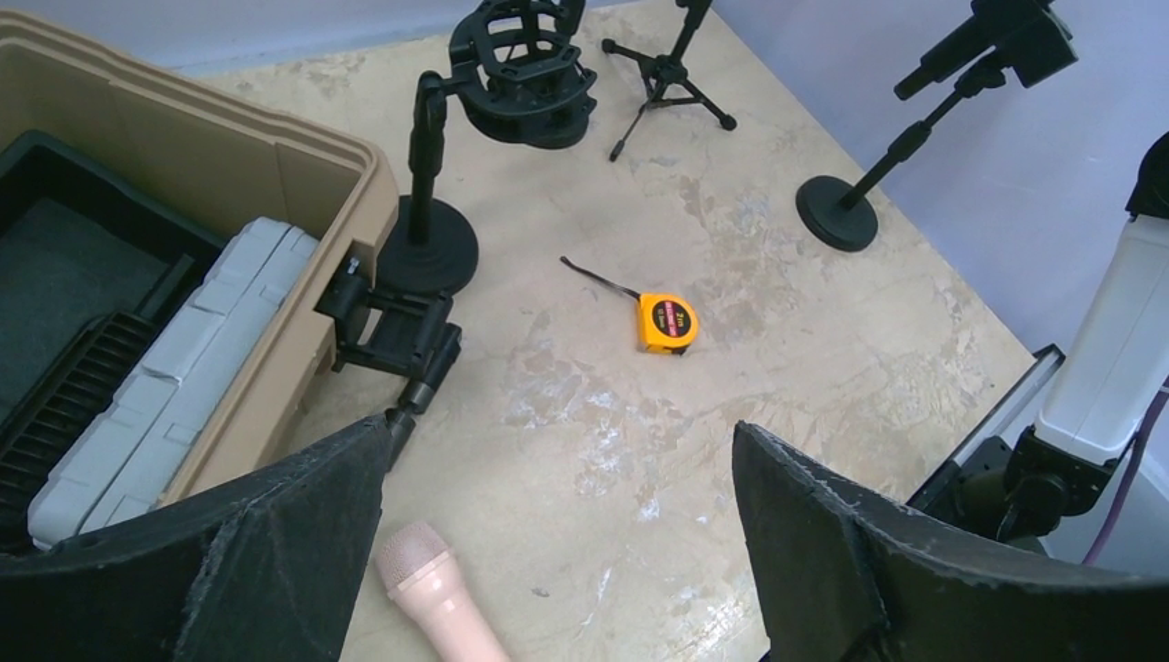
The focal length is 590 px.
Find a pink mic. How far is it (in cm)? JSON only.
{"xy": [419, 573], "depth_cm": 37.2}
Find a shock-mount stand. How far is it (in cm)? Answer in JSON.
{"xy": [663, 72], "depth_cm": 67.2}
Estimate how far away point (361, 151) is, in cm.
35.5
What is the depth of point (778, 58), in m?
0.858
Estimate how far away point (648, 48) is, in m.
0.787
